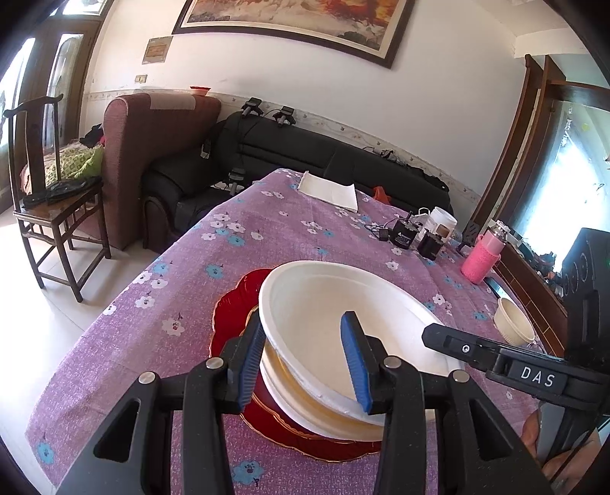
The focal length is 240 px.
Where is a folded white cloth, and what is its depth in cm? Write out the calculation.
Pixel: (330, 190)
Endpoints: (300, 180), (356, 199)
Size in pixels = √((356 - 300)² + (199 - 180)²) = 59 px
True size ≈ 17.8 cm
Depth = focal length · true size / size in pixels = 240 · 17.8 / 59 = 72.4 cm
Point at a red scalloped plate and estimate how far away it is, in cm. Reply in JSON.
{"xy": [236, 308], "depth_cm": 19.4}
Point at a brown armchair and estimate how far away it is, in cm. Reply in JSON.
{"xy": [153, 152], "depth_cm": 102.7}
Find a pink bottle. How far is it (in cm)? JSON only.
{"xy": [480, 257], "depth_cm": 50.1}
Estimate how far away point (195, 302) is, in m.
0.22
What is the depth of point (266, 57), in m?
1.30
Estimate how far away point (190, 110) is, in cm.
115.1
